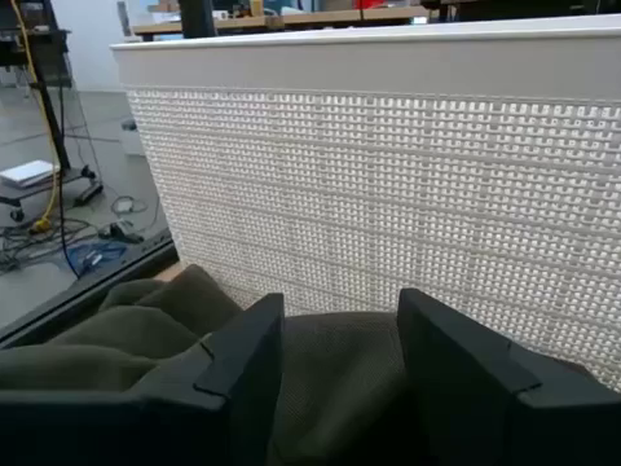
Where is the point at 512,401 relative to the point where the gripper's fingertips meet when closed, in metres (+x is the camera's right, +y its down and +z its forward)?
(0.019, 0.004, -0.050)

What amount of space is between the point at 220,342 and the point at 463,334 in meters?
0.044

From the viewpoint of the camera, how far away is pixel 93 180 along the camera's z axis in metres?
2.841

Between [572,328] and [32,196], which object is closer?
[572,328]

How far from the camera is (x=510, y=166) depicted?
0.572 ft

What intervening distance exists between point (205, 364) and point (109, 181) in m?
3.271

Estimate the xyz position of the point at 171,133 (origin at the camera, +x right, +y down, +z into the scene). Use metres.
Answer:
(-0.086, -0.061, 0.259)

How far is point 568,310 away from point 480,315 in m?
0.040

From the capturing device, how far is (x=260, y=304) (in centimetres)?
9.2

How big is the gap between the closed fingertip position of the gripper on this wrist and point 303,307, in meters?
0.173

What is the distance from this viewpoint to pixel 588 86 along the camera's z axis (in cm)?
14.9

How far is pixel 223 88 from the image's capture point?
0.223 meters

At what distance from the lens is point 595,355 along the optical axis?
197mm

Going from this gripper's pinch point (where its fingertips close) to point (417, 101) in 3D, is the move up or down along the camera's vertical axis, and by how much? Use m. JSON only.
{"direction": "up", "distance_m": 0.076}

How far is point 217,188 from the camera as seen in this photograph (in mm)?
263

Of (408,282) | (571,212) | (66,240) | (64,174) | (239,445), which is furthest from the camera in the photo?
(64,174)

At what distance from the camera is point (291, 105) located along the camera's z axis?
209 mm

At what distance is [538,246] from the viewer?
0.185 metres

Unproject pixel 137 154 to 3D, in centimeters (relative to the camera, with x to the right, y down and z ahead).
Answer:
(-145.6, -65.9, 351.5)

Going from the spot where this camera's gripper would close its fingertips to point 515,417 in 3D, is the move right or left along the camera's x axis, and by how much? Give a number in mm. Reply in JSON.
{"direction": "right", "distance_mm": 19}

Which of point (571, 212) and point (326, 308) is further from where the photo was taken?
point (326, 308)

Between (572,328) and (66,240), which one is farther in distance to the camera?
(66,240)

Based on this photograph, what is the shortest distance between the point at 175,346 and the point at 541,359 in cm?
22.2

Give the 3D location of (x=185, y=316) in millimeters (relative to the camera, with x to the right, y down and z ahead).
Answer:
(-82, 55, 273)

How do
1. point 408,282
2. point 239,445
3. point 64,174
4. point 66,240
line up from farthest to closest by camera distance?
point 64,174 > point 66,240 > point 408,282 > point 239,445

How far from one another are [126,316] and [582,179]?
9.72 inches

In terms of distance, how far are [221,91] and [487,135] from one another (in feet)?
0.443
